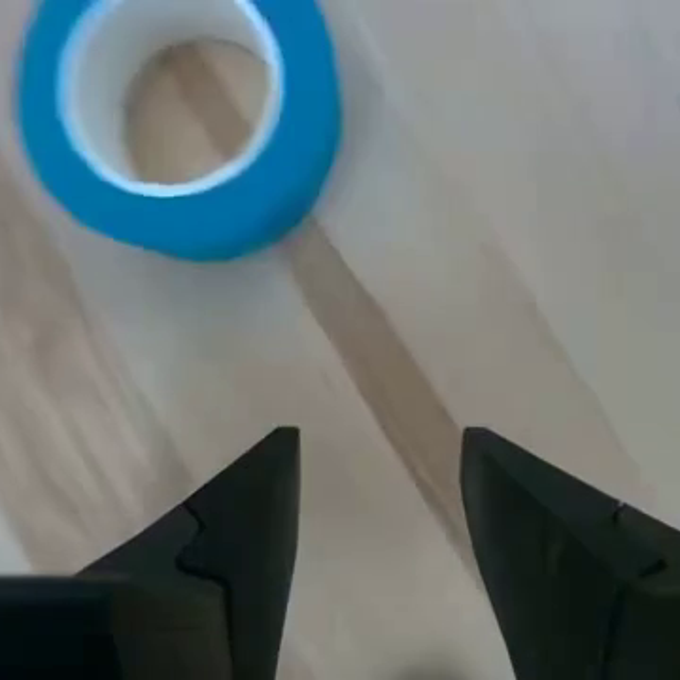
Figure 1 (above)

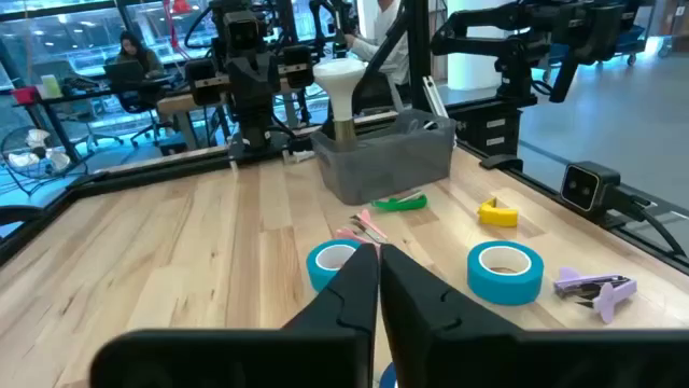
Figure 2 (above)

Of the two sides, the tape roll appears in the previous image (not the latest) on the left.
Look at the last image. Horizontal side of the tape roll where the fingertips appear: left
